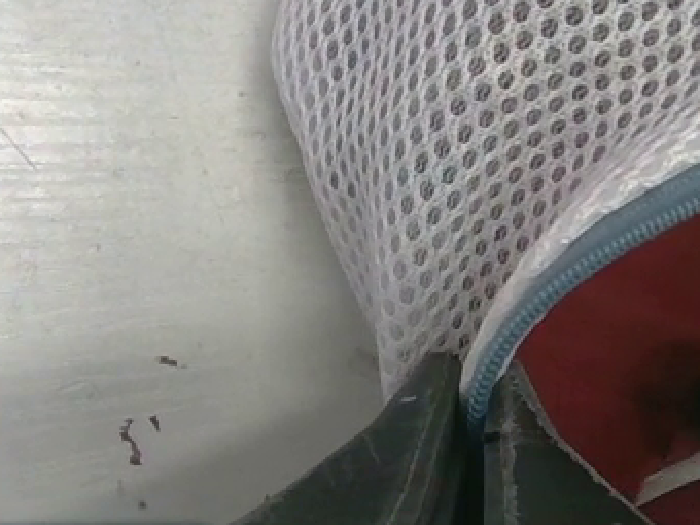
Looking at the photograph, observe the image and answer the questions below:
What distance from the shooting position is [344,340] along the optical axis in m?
0.19

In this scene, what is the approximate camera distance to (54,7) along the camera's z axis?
17.2 centimetres

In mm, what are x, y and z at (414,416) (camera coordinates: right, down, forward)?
(8, 19, 112)

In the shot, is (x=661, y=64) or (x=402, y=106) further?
(x=402, y=106)

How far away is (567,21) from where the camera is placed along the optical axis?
127 millimetres

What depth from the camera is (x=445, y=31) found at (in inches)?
5.49

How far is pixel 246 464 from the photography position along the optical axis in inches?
7.17

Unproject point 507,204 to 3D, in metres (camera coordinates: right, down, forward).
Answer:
(0.024, -0.009, 0.135)

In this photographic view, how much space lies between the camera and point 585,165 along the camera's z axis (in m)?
0.13

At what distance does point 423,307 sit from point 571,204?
0.03 metres

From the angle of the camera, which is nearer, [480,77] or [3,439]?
[480,77]

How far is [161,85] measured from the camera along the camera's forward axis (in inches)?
7.05

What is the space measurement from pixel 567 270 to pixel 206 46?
9.8 centimetres

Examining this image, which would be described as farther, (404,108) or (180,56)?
(180,56)

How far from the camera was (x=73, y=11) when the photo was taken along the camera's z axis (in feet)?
0.57

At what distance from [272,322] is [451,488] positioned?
8.9cm

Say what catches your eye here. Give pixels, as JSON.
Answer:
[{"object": "white mesh laundry bag", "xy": [631, 17]}]
